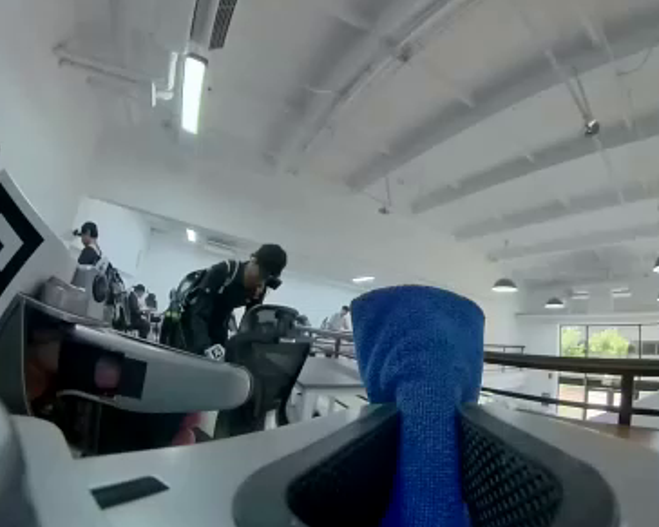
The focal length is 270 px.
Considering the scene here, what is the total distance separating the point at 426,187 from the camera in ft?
14.56

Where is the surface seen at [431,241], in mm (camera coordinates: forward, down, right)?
(5348, -462, 2066)

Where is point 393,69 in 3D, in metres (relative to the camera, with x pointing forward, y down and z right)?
(2.222, -1.810, 0.478)

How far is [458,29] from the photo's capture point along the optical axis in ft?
5.84

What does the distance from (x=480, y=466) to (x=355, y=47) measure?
3.01 metres

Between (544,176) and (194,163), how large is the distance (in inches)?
209.76

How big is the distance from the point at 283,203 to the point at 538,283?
212.95 inches

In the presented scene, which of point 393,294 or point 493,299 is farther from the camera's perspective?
point 493,299

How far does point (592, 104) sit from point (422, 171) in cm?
258.0

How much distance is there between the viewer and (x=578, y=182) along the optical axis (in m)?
2.87

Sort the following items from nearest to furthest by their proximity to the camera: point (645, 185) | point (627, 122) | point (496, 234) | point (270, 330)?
point (270, 330) → point (627, 122) → point (645, 185) → point (496, 234)

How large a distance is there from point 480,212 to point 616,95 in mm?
3186

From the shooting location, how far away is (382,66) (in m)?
2.21

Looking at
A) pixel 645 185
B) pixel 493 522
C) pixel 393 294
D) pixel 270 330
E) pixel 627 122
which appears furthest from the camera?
pixel 645 185

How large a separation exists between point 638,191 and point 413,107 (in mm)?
3656

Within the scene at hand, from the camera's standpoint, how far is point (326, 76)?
2665mm

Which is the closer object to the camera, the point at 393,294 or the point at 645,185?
the point at 393,294

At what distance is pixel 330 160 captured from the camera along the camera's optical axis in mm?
4235

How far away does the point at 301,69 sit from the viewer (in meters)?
2.63

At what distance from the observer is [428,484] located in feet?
0.27

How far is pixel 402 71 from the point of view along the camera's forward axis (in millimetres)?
2411

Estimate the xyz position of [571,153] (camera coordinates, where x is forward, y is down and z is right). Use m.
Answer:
(2.479, -1.526, 2.995)

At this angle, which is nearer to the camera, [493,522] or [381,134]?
[493,522]
